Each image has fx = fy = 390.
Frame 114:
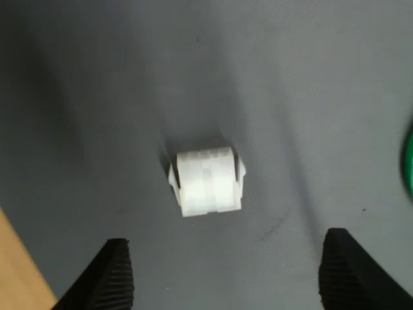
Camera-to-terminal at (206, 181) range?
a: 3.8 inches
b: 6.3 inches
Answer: b
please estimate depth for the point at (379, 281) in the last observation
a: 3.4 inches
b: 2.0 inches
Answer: a
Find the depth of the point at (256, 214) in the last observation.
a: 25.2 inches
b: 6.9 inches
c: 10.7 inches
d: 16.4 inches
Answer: b
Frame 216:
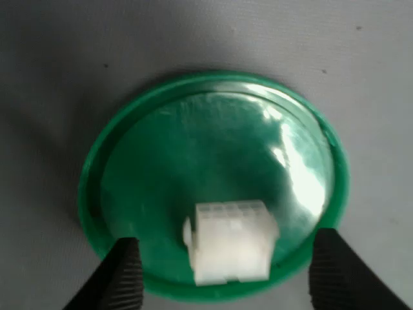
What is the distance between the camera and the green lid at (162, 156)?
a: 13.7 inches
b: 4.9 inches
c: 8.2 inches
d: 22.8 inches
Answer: b
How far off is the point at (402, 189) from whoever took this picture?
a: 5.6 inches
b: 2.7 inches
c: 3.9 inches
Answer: a
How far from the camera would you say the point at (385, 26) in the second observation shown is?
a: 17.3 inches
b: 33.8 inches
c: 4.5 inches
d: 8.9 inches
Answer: c
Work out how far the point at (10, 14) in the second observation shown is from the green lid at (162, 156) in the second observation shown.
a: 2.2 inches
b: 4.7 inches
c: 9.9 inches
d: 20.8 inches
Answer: a
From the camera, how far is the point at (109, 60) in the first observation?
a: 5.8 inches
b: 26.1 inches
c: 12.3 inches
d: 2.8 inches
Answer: a
